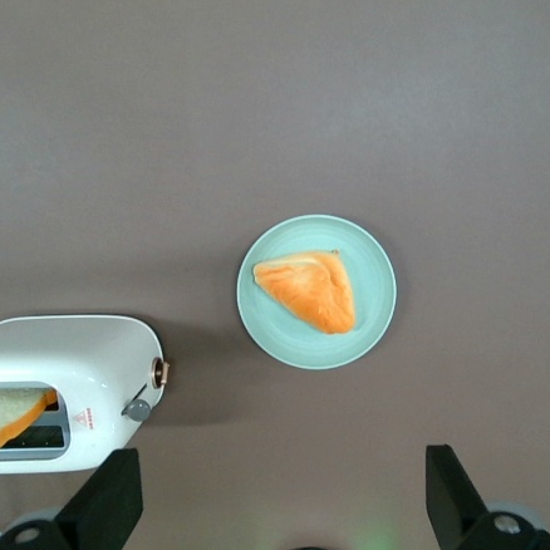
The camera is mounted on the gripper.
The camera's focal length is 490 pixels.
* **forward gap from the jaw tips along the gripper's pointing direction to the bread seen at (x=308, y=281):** 429 mm
